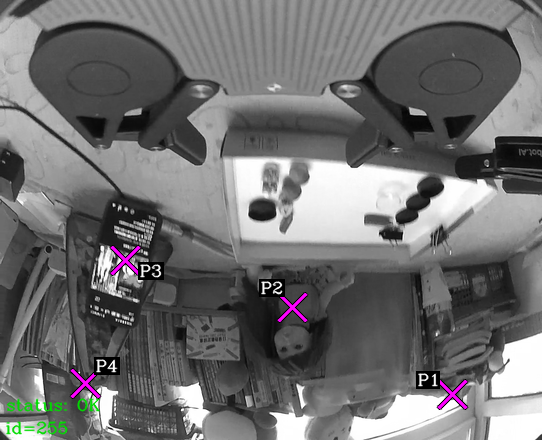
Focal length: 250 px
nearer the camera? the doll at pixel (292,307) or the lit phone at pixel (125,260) The lit phone.
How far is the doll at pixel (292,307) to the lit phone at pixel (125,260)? Roughly 307 millimeters.
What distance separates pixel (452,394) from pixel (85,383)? Roughly 1055 millimeters.
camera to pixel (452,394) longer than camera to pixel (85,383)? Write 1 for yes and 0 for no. 1
